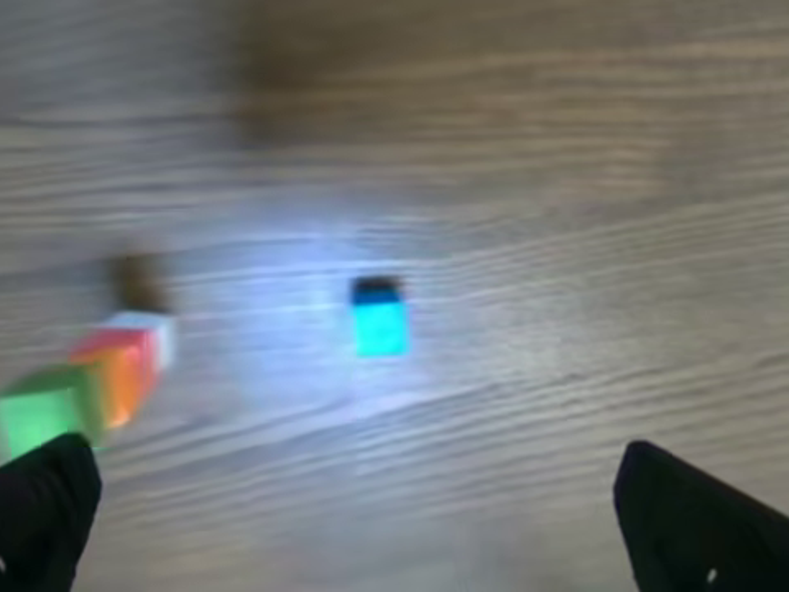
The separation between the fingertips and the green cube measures one hundred twenty-nine millimetres.
